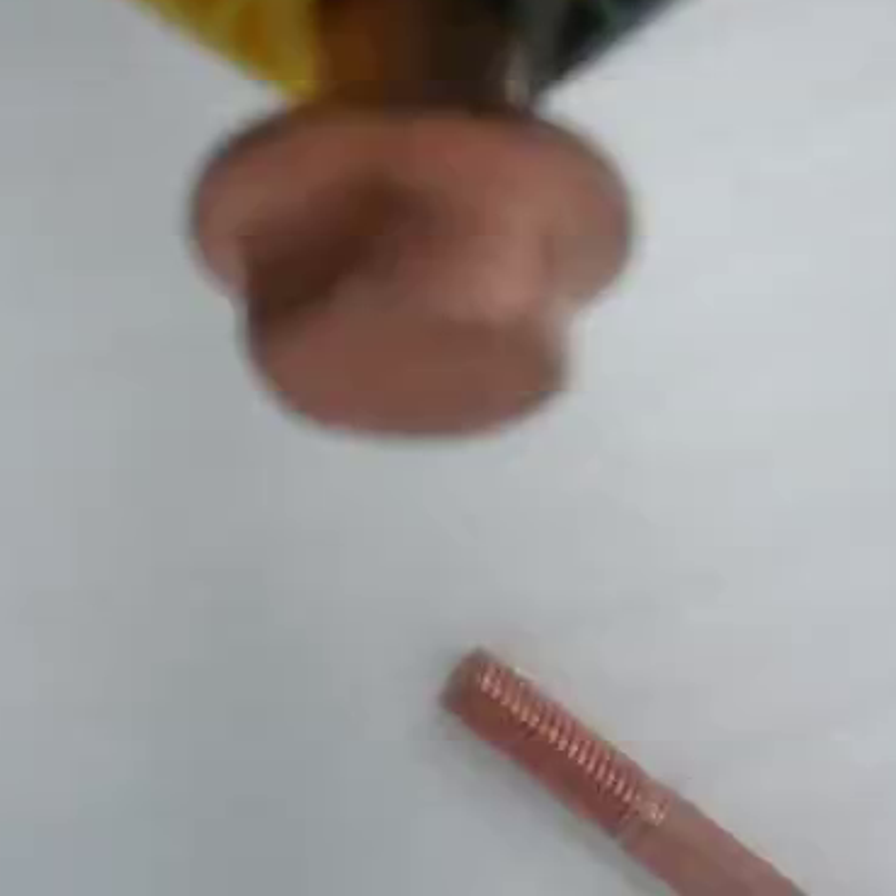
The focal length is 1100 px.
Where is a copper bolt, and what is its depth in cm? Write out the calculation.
Position in the image: (562, 768)
Endpoints: (595, 823), (639, 767)
Apparent size = √((639 − 595)² + (823 − 767)²) = 71 px
Physical size ≈ 1.6 cm
Distance from the camera = focal length × physical size ÷ apparent size = 1100 × 1.6 ÷ 71 = 24.8 cm
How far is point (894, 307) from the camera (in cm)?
26.1
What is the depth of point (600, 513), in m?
0.271
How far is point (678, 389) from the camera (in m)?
0.271
